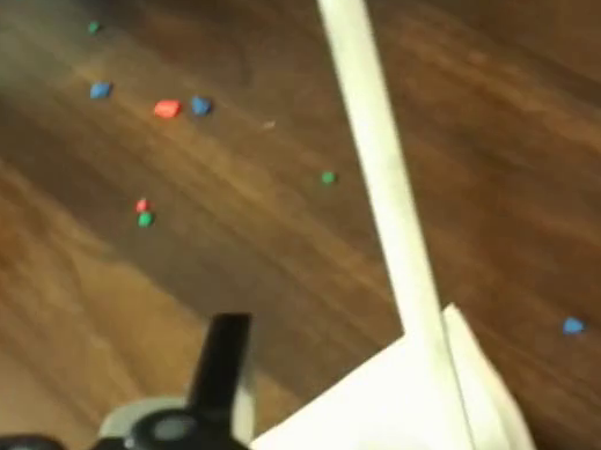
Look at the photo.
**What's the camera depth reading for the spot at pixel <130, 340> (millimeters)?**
323 mm

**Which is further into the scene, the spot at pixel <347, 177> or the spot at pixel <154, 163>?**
the spot at pixel <154, 163>

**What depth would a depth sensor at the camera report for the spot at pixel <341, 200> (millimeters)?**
275 mm

